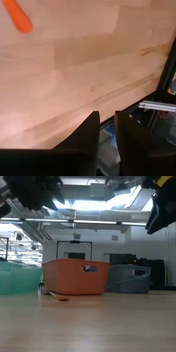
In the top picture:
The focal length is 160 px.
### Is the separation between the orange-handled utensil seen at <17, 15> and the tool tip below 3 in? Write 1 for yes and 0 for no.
0

